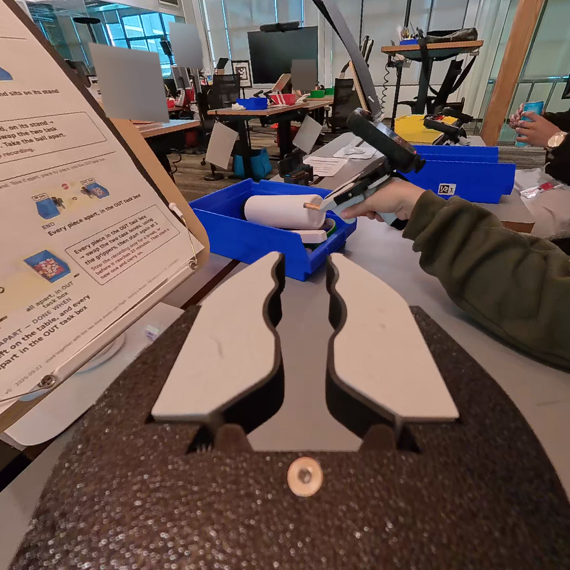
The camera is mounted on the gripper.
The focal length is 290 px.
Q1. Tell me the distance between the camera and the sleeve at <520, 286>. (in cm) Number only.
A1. 33.2

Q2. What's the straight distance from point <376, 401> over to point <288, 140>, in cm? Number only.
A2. 465.9

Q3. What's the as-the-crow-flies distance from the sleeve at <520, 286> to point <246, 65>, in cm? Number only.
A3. 466.0

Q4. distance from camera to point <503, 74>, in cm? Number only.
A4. 281.5

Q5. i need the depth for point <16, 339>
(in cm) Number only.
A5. 25.1

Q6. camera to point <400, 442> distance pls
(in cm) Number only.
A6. 6.3

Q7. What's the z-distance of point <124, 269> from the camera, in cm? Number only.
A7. 33.1

